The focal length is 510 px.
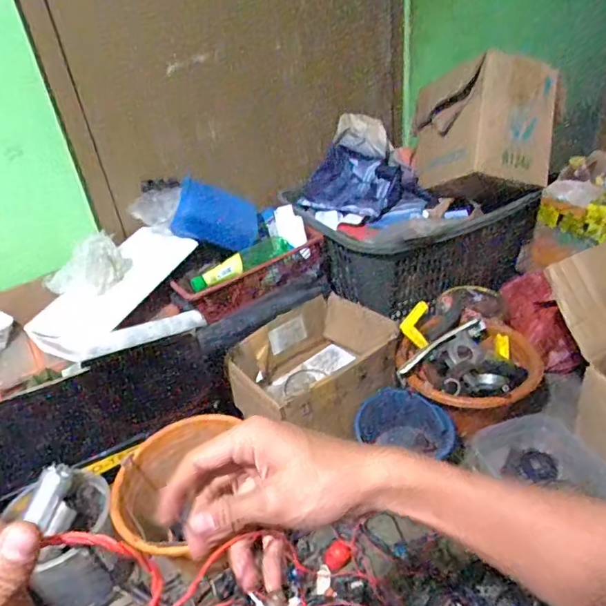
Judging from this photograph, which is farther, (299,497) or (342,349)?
(342,349)

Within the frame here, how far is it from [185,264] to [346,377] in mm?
407

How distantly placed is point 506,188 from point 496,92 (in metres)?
0.211

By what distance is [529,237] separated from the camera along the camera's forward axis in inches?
49.02

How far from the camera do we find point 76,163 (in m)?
1.032

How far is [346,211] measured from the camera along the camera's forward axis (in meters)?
1.211

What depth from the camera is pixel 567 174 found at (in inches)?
50.18

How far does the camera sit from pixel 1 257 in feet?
3.397

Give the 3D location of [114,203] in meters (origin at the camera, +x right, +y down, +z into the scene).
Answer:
(-0.410, -0.217, 1.119)

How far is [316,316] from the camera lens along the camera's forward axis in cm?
115.0

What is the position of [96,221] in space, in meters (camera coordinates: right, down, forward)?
(-0.443, -0.174, 1.103)

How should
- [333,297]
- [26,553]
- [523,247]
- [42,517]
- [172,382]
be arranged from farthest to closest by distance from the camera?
1. [523,247]
2. [333,297]
3. [172,382]
4. [42,517]
5. [26,553]

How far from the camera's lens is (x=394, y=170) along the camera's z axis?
127.3 centimetres

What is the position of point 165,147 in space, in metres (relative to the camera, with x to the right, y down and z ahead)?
(-0.305, -0.345, 1.138)

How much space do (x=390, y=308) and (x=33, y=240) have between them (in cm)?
77.7

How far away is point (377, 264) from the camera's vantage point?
114.0cm

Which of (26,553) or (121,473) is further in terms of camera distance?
(121,473)

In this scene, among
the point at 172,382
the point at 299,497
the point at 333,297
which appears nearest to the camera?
the point at 299,497

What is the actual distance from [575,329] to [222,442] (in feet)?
2.464

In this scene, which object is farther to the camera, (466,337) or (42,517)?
(466,337)

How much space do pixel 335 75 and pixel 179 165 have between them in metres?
0.458

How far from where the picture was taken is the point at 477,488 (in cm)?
30.5

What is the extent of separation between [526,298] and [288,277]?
58.5 cm
